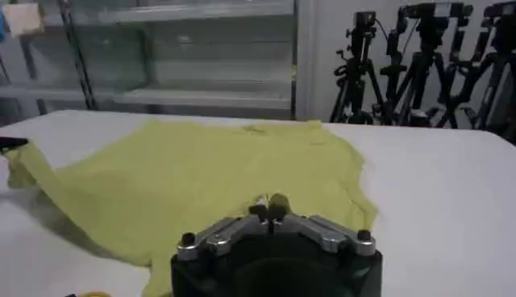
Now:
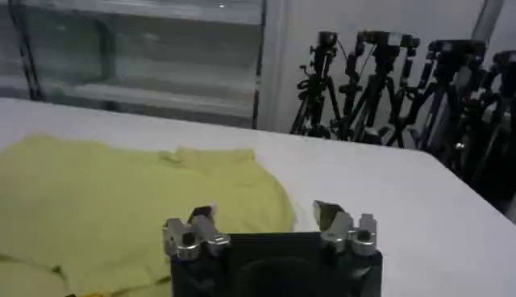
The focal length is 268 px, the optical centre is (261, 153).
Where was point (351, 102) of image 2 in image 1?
[395, 83]
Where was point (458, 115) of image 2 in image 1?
out of view
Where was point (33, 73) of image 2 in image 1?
[87, 85]
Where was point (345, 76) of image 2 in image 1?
[386, 57]
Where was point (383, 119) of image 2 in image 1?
[431, 100]
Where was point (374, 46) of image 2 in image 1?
[418, 20]
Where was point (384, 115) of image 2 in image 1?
[433, 95]
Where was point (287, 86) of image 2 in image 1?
[322, 74]
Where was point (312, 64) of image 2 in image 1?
[349, 48]
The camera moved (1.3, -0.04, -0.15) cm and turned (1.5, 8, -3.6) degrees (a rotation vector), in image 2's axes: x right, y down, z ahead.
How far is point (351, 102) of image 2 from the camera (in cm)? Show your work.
Match in image 1: (395, 83)
Lens distortion: small
Without the rotation = (395, 83) rotated by (-1.5, -8, 3.6) degrees = (354, 101)
Parallax in x = 354 - 351 = 3 px, too small to triangulate
Depth ~ 117.2 cm
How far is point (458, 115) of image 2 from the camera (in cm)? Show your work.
Match in image 1: out of view, so can't triangulate
Depth ~ 105.7 cm
